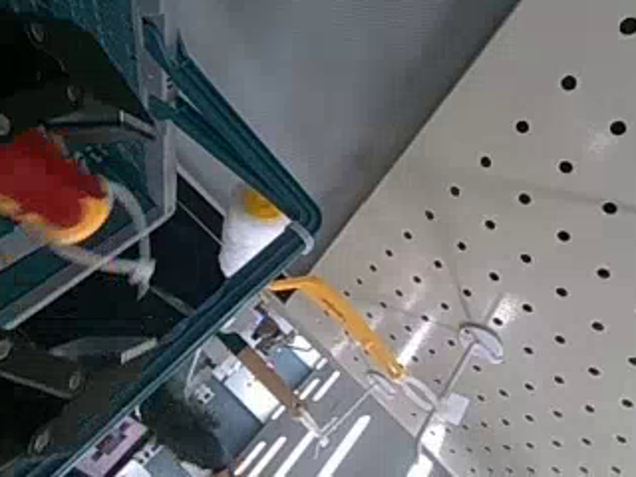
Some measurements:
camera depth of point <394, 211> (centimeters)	29.7
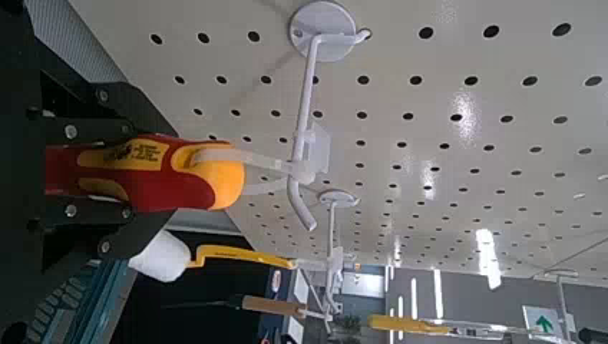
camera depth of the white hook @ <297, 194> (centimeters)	11.1
